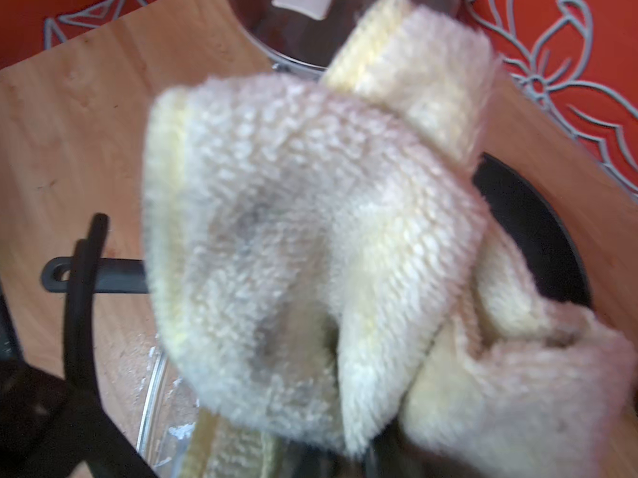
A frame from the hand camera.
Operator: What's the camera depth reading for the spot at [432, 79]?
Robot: 61 mm.
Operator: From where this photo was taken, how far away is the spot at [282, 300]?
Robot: 67 mm.
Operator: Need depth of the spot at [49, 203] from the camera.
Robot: 442 mm.
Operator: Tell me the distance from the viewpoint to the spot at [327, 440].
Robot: 71 mm.
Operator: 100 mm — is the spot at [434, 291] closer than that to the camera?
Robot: Yes.
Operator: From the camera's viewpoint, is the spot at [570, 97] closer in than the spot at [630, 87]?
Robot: No.
